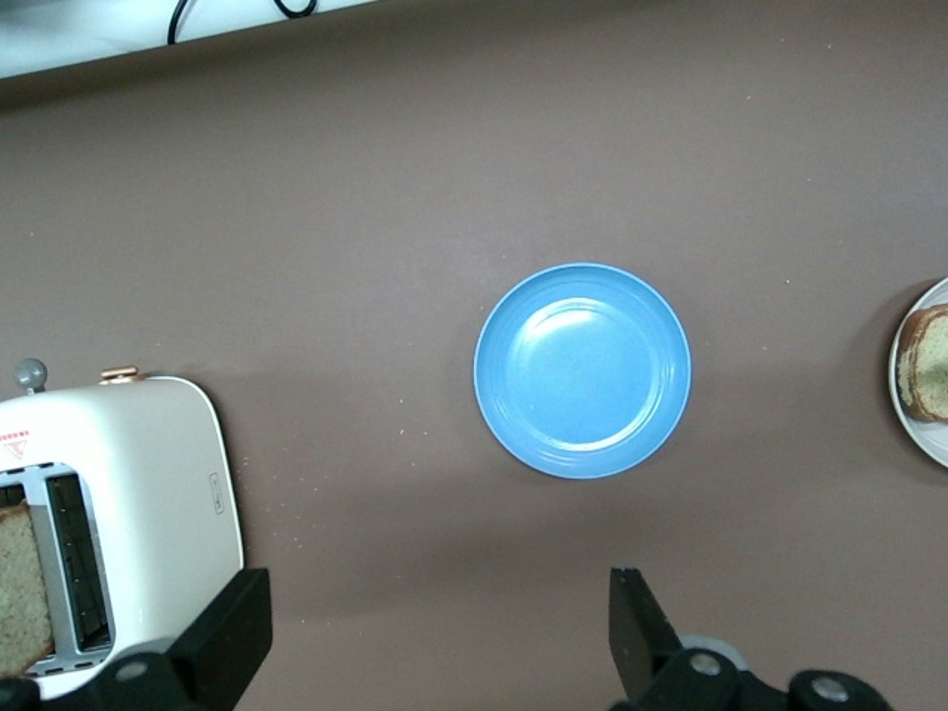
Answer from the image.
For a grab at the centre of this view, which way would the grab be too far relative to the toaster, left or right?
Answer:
right
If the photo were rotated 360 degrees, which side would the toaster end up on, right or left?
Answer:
left
